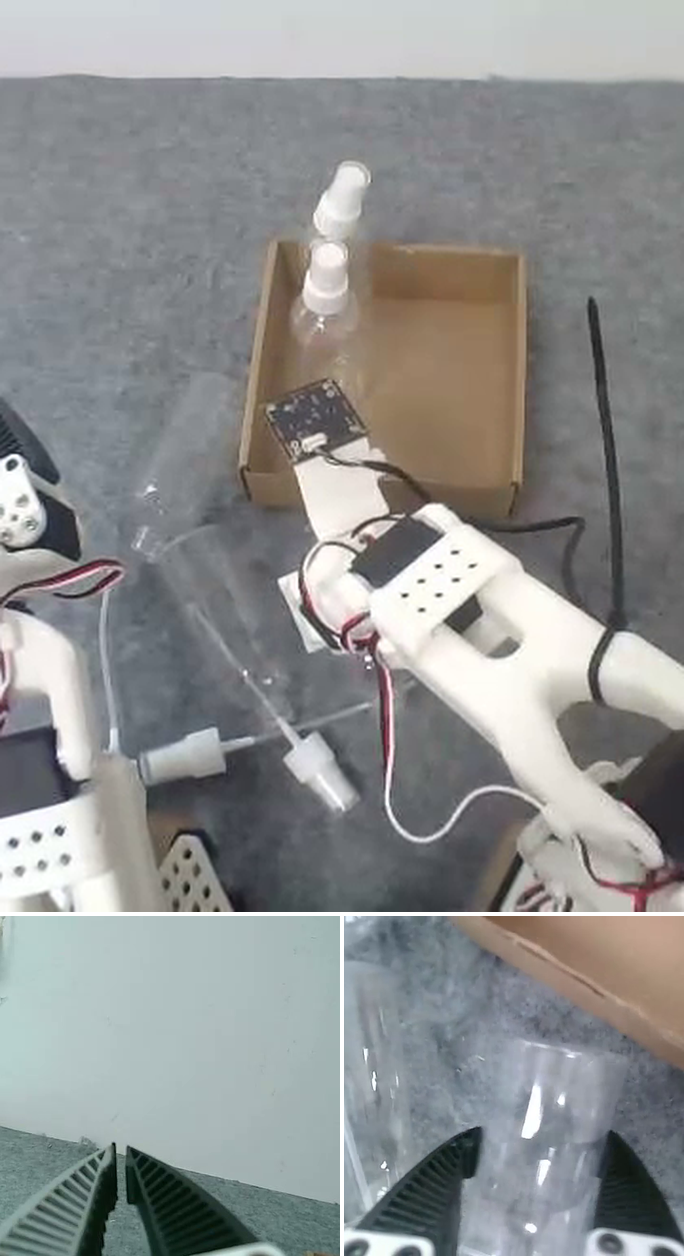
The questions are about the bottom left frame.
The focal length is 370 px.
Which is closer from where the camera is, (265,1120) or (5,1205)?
(5,1205)

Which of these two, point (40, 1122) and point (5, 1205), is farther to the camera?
point (40, 1122)

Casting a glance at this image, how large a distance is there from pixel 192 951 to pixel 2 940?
248mm

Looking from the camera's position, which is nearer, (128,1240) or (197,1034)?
(128,1240)

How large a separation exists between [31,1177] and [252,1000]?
1.082ft

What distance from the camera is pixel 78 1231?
82 millimetres

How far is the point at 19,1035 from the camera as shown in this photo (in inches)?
19.63

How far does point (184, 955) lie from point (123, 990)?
0.279ft

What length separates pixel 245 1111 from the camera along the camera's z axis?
470 millimetres

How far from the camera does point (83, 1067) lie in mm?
493

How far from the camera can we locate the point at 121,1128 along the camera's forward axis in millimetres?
506

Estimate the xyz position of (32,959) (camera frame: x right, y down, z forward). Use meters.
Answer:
(-0.177, -0.162, 0.469)

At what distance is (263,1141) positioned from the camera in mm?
475

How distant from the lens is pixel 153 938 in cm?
43.7

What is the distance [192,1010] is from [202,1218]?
0.382 metres

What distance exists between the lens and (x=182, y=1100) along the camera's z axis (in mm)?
480

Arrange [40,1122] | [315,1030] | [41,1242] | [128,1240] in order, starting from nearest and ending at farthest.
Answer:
[41,1242] < [128,1240] < [315,1030] < [40,1122]

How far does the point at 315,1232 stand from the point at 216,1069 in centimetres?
21.4

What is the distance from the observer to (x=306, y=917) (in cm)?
40.5

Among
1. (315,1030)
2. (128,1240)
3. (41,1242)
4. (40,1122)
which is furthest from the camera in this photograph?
(40,1122)

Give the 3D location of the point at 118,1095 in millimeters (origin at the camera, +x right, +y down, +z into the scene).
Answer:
(-70, 13, 494)

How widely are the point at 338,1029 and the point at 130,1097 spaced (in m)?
0.265

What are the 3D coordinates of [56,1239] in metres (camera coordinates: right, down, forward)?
(-0.025, 0.034, 0.080)
